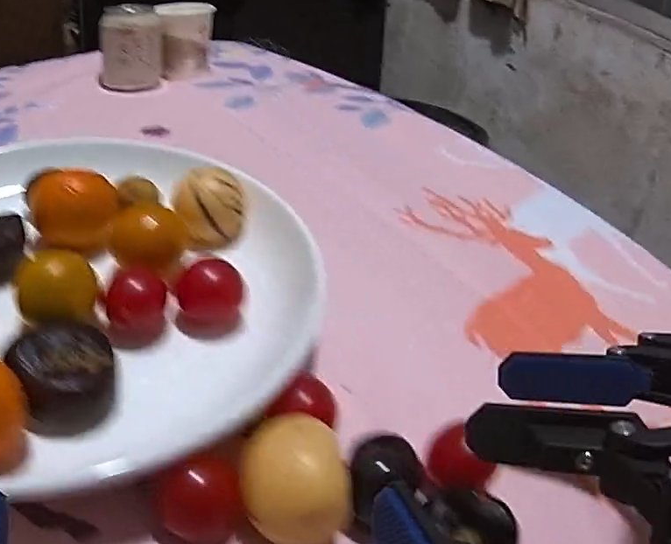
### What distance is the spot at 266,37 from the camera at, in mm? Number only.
1465

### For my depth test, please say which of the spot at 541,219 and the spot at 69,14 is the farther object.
spot at 69,14

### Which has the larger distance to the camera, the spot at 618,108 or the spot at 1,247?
spot at 618,108

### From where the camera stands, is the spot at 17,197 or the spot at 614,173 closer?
spot at 17,197

